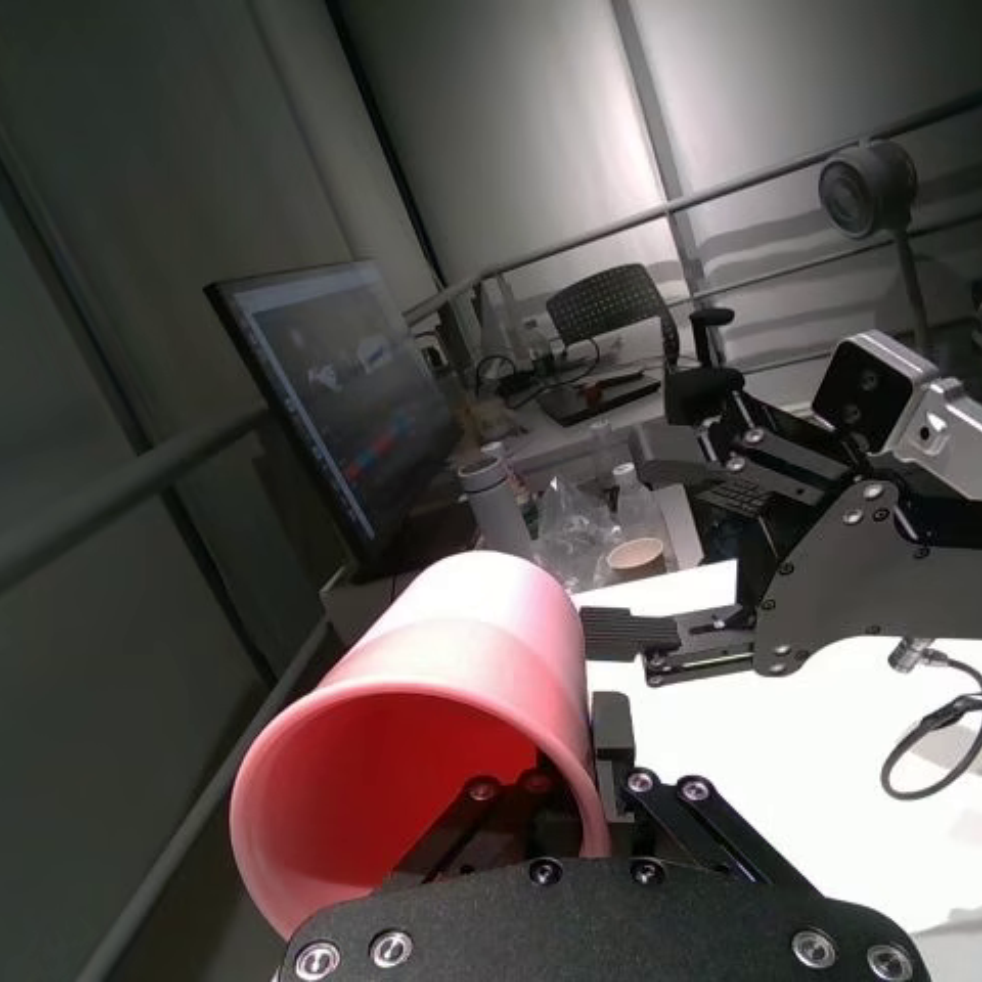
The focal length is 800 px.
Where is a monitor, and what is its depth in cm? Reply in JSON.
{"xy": [322, 336], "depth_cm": 112.3}
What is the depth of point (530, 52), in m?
2.961
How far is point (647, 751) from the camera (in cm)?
52.1
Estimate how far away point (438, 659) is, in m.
0.142
